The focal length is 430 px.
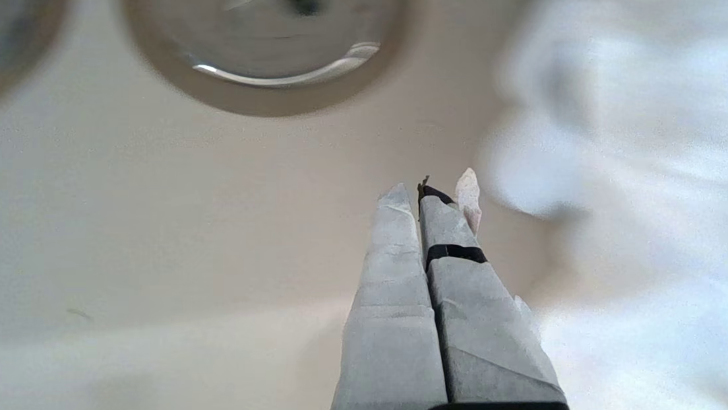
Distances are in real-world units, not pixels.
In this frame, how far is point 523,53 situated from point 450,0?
0.106m

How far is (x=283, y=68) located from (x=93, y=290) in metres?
0.267

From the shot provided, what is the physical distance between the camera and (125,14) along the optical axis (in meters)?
0.445

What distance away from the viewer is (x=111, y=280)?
359 mm

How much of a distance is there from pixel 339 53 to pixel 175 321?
305 millimetres

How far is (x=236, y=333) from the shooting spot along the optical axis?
360 mm

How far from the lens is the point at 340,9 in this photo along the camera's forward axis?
0.472 m

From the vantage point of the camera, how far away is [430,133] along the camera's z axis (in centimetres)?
43.3

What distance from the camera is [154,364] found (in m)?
0.347

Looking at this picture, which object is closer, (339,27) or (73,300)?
(73,300)

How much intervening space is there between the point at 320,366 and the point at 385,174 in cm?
18.5

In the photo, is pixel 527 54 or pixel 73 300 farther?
pixel 527 54

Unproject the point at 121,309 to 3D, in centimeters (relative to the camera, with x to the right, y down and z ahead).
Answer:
(-20.0, 8.7, 35.4)

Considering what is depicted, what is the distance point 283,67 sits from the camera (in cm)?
44.3

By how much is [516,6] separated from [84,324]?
543mm

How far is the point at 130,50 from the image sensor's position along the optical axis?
431 mm

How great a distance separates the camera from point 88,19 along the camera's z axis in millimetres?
438

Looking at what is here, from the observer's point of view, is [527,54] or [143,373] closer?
[143,373]

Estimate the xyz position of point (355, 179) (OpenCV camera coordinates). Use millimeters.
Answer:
(-7, -24, 409)

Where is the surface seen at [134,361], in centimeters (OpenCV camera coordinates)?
(-18.5, 12.7, 34.6)

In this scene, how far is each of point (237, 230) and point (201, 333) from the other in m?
0.092
